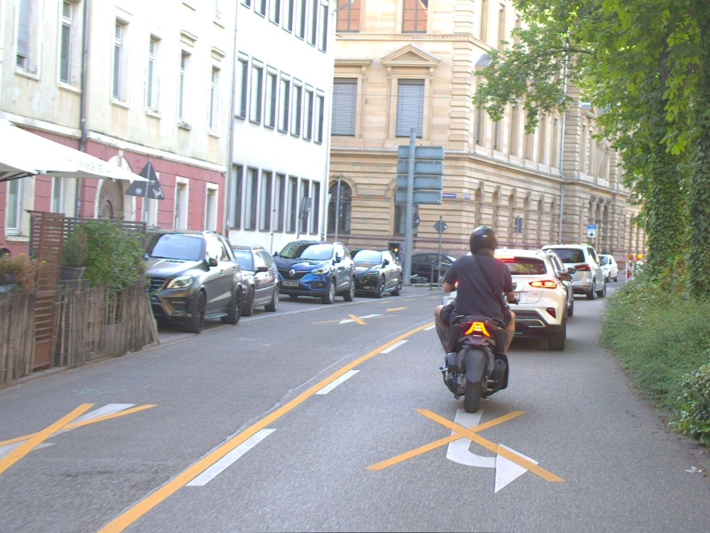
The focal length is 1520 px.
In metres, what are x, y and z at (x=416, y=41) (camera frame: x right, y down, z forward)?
(2.88, -10.48, 71.41)

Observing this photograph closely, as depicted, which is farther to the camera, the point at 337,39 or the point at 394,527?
the point at 337,39

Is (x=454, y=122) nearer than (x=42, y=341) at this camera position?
No

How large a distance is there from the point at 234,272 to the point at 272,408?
1271 centimetres

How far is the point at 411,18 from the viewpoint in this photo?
71.4 meters

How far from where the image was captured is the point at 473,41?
70599mm

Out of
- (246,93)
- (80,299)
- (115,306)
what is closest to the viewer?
(80,299)

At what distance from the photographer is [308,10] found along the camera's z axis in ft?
176

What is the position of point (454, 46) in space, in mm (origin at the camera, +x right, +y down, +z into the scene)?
(4652, -10181, 70853)

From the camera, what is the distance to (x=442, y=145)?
5742 cm

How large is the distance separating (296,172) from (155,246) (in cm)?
3110

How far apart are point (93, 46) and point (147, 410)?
20607mm

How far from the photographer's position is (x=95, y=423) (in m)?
13.1

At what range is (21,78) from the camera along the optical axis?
96.3 ft

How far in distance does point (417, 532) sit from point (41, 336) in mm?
9693

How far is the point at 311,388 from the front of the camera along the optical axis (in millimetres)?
16175

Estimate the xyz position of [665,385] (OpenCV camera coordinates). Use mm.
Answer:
(3056, 1165, 14948)

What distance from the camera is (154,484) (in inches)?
385

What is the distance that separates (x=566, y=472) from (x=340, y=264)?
29111 millimetres

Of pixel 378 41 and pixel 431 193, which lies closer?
pixel 431 193

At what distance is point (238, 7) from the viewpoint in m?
45.3

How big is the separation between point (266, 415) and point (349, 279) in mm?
26123

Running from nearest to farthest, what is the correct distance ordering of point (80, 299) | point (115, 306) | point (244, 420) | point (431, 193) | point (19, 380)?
point (244, 420)
point (19, 380)
point (80, 299)
point (115, 306)
point (431, 193)
